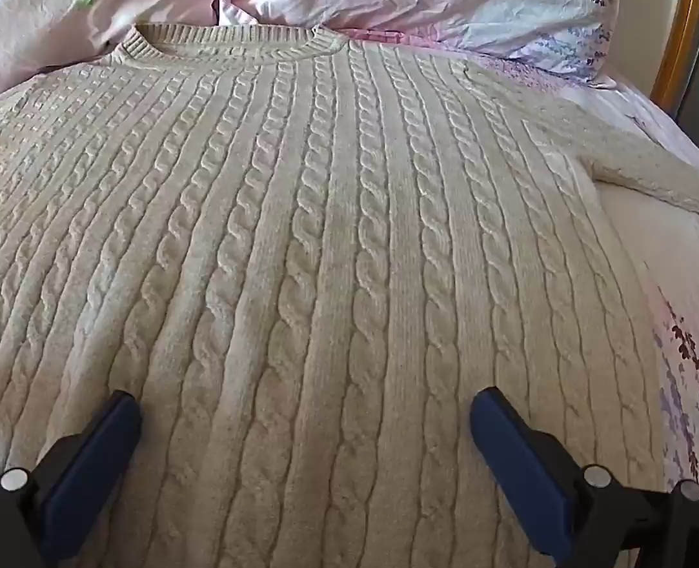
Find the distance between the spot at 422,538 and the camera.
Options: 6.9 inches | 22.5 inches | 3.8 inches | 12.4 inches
3.8 inches

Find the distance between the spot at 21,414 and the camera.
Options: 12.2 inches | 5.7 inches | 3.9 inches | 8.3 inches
3.9 inches

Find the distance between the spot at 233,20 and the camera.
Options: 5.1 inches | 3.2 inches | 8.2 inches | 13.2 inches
13.2 inches

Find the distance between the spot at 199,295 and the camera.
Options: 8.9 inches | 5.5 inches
5.5 inches

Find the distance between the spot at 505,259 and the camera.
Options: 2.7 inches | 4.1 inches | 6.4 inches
6.4 inches

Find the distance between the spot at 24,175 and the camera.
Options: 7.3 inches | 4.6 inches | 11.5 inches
7.3 inches

